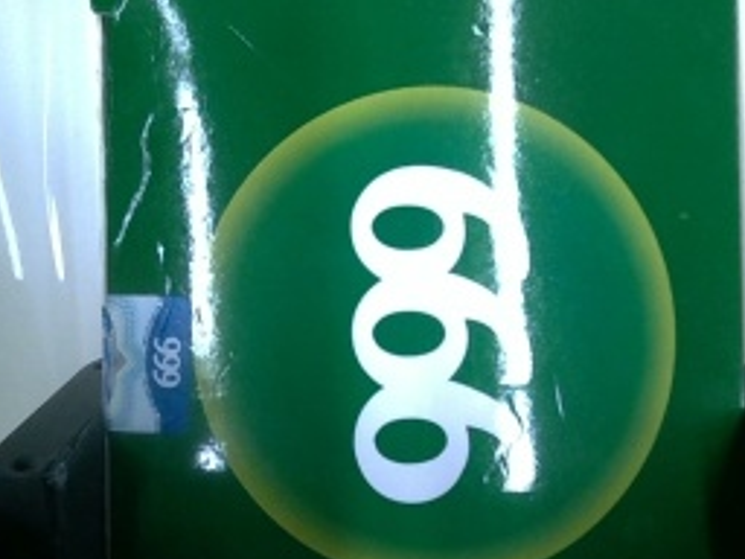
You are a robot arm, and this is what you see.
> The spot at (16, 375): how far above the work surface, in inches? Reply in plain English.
Its height is 0.0 inches.
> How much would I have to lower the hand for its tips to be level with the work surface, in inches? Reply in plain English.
The tips are 5.5 inches up.
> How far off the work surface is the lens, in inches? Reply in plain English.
The camera is at 9.8 inches.
